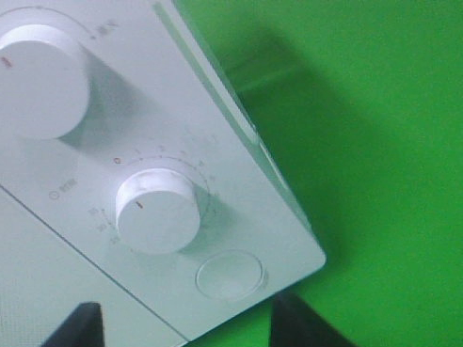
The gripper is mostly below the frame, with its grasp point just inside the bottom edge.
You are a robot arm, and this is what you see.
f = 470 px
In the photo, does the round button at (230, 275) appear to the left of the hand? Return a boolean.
False
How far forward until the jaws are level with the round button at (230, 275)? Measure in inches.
4 inches
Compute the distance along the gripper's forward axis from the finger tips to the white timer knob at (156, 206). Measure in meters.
0.08 meters
